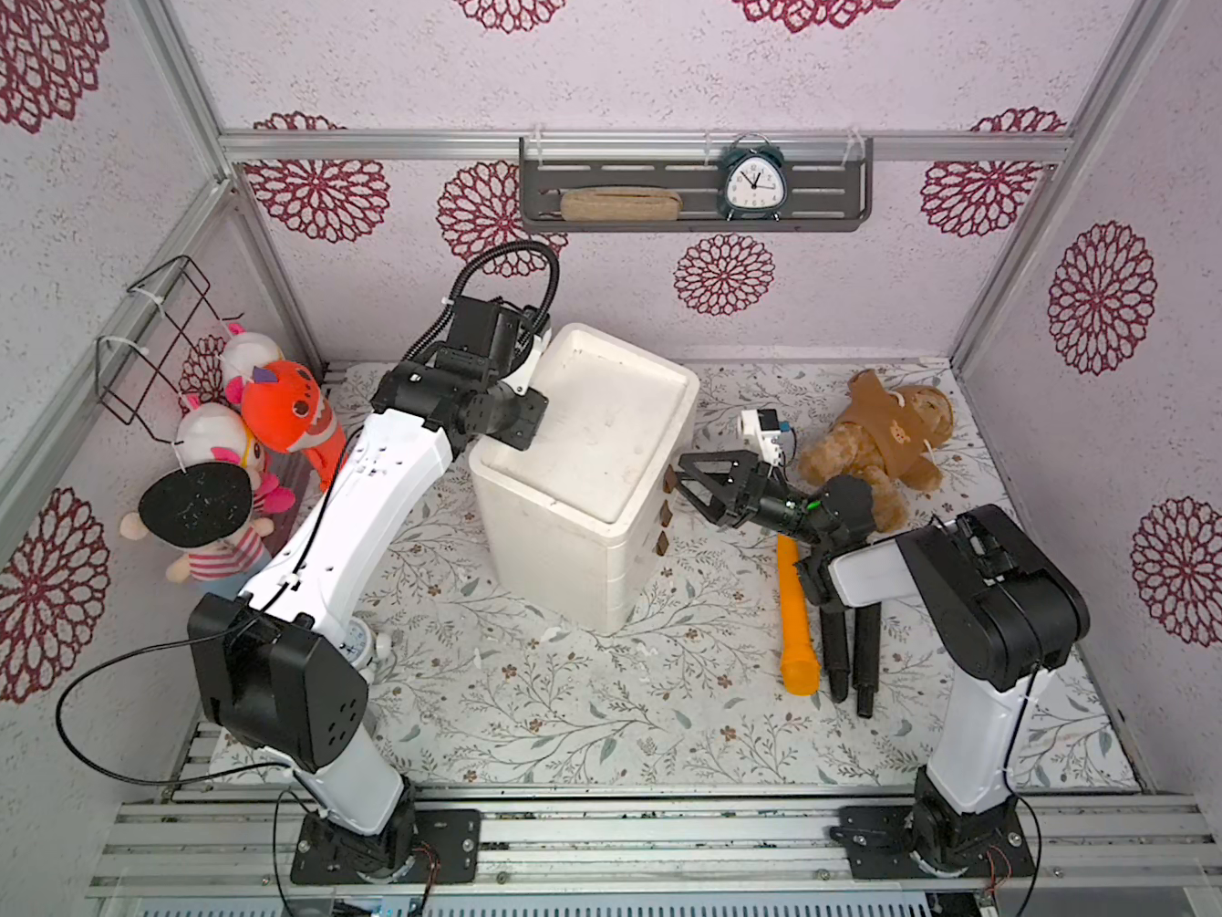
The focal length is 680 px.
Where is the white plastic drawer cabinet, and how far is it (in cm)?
(574, 520), 73.4 cm
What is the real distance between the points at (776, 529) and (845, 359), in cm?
58.3
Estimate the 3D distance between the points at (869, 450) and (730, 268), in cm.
37.6
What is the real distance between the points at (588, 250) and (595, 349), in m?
0.281
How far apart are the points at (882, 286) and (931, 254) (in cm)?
8.9
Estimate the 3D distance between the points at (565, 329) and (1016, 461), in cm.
79.5
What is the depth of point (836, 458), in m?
0.971
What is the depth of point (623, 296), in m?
1.186
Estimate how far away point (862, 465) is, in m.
1.018
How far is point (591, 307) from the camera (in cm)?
119.9
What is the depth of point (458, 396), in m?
0.552
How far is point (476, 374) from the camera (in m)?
0.609
